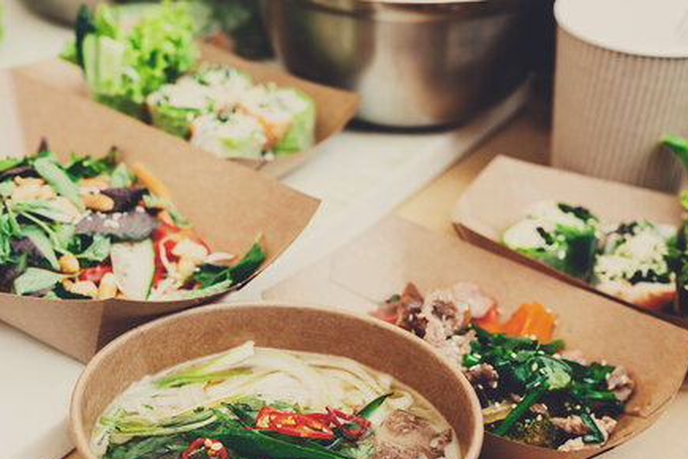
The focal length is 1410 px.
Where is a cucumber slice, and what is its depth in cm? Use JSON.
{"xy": [135, 268], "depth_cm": 61.2}
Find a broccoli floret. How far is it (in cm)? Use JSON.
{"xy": [535, 432], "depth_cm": 55.3}
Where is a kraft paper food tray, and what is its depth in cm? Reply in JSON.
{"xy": [508, 287], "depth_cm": 63.7}
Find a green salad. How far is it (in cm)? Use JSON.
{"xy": [67, 235], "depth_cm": 61.6}
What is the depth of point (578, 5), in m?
0.70
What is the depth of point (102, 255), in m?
0.61
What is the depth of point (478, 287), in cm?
64.0
